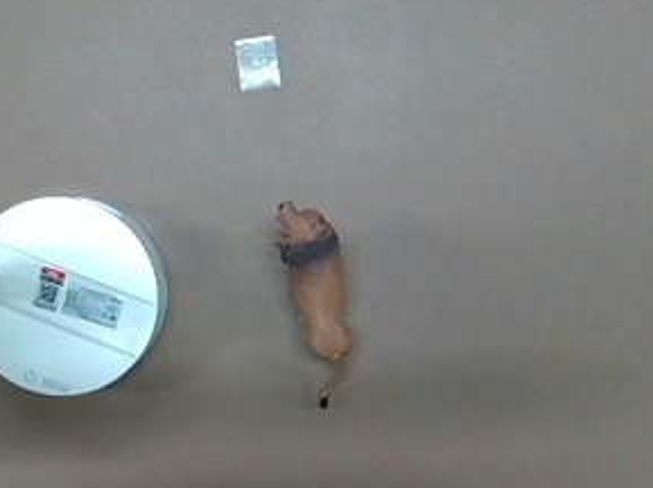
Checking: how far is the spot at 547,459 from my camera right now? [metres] 0.547m
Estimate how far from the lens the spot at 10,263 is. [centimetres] 50.0cm
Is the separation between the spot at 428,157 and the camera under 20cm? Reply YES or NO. NO
